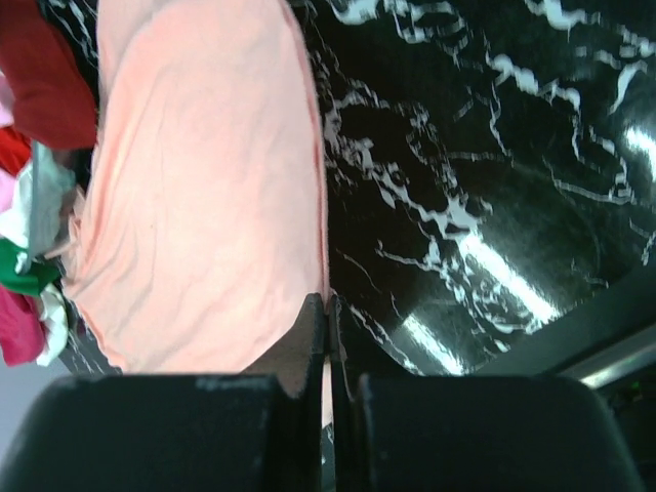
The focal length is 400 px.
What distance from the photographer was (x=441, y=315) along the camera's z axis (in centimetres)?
31.4

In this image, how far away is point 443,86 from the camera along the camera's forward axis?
0.819 ft

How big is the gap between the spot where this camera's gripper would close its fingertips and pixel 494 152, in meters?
0.164

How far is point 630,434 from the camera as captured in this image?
0.727 feet

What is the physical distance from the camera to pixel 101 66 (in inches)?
16.01

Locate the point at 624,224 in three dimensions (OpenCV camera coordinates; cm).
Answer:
(16.7, -1.5, 22.7)

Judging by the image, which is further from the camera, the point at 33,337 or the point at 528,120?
the point at 33,337

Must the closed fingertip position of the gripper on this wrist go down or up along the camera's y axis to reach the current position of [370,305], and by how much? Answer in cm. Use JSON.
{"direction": "down", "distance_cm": 2.9}

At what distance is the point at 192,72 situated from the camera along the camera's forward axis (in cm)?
33.4

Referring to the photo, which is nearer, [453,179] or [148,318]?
[453,179]

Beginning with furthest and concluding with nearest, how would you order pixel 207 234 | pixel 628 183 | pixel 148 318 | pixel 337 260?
pixel 148 318 > pixel 207 234 > pixel 337 260 > pixel 628 183

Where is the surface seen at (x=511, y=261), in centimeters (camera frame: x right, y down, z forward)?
(12.1, 0.8, 26.9)

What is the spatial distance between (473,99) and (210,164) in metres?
0.227

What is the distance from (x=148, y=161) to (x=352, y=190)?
0.758 ft

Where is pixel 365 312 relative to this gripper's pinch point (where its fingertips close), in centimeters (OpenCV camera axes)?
(3.1, 3.5, 20.6)

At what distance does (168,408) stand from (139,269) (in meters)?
0.513

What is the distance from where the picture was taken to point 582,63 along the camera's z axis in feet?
0.686

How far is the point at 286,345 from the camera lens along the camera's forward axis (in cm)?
9.5

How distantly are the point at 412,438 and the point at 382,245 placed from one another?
0.951 ft

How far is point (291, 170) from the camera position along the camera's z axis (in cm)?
31.2

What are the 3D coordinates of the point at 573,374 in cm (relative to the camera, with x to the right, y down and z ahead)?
(16.8, 8.7, 27.7)

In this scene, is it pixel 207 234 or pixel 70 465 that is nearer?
pixel 70 465

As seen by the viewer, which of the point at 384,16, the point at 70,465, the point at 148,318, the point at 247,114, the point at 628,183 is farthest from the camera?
the point at 148,318

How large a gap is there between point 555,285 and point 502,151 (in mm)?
94

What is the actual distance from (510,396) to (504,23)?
24.7cm

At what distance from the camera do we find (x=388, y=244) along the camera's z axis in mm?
315

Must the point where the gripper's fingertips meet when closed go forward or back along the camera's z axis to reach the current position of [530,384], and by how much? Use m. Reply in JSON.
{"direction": "back", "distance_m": 0.115}
